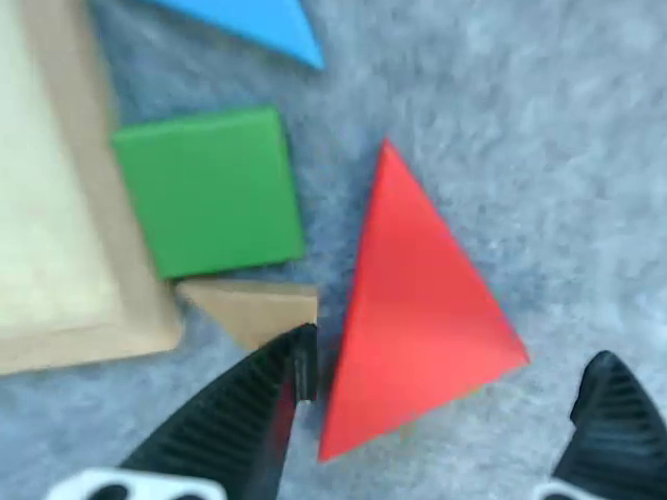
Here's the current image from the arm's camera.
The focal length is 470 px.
> the green square at pixel column 210, row 181 how wide
0.04 m
